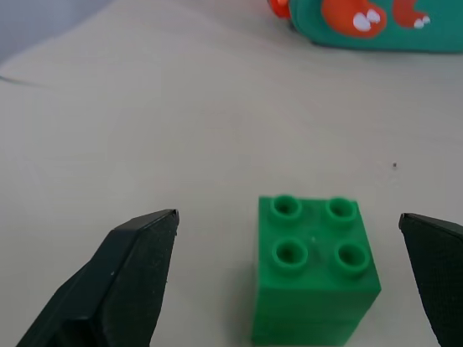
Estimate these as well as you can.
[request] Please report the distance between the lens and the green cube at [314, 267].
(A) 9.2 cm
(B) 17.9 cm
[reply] A
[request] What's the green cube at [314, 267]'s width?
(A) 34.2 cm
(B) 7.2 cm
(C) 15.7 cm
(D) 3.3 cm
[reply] D
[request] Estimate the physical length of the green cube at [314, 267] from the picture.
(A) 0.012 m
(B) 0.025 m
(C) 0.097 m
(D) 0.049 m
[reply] D
